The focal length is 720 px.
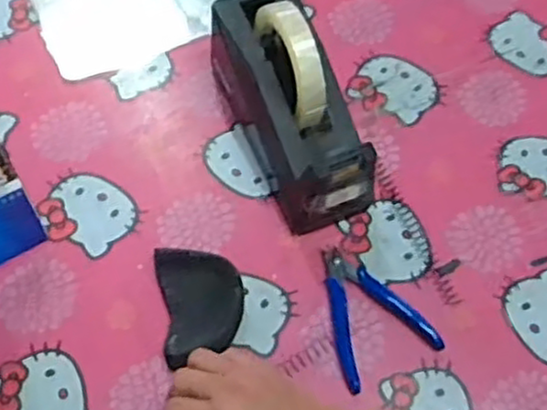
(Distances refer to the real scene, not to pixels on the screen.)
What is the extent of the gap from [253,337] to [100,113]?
260mm

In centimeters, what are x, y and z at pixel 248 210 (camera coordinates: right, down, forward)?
(-2.2, 0.5, 63.8)

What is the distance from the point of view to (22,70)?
0.69 m

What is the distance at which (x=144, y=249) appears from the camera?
2.036ft

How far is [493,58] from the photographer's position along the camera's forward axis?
0.74 meters

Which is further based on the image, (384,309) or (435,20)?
(435,20)

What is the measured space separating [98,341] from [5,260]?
109 millimetres

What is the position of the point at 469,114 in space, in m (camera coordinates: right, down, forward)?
(0.191, -0.088, 0.712)

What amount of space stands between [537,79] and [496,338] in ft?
0.91

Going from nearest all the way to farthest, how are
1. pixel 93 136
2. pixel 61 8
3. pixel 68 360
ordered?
pixel 68 360, pixel 93 136, pixel 61 8

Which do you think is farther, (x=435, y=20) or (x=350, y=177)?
(x=435, y=20)

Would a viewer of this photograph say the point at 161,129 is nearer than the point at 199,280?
No

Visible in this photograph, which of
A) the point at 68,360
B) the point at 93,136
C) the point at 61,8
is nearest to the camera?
the point at 68,360

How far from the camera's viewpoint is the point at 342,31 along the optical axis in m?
0.73

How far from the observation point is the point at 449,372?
59.0 cm

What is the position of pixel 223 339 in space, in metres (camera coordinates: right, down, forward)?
(-0.041, 0.108, 0.579)

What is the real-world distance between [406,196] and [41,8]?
1.361 ft

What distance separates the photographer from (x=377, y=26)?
0.73 meters

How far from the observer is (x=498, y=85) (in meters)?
0.72

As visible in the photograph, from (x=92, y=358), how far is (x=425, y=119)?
1.243ft

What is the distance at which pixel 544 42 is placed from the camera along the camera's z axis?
750 mm

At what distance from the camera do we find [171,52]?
2.353 feet

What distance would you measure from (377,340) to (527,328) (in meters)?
0.13
